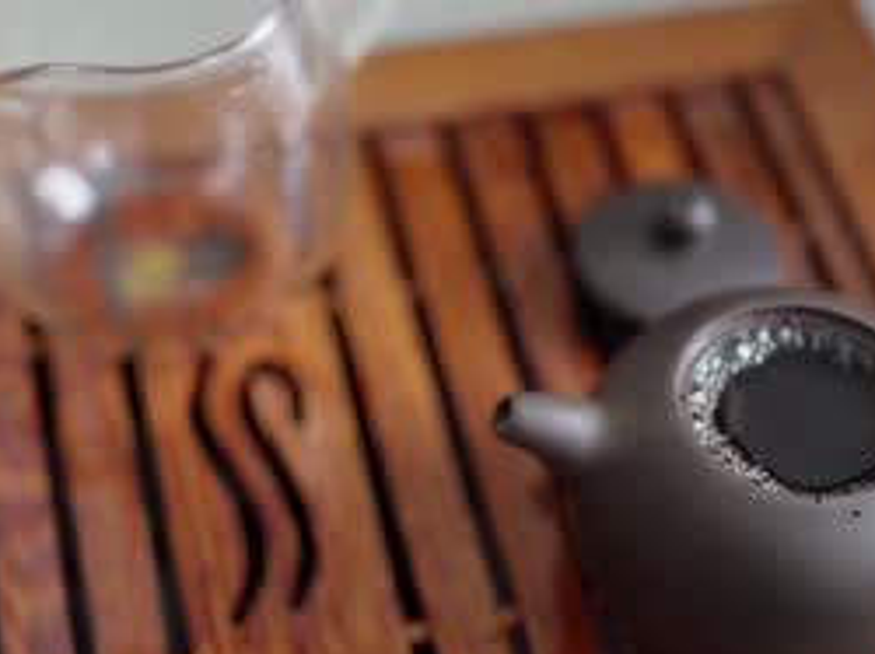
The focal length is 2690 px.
The z-distance from the camera to the teapot lid at (670, 253) is 0.699 m.
A gripper closing on the teapot spout needs an opening of about 0.015 m.
The estimate for the length of the teapot lid at (670, 253) is 0.051 m.
In this image, the depth of the brown clay teapot at (792, 487) is roughly 0.599 m.
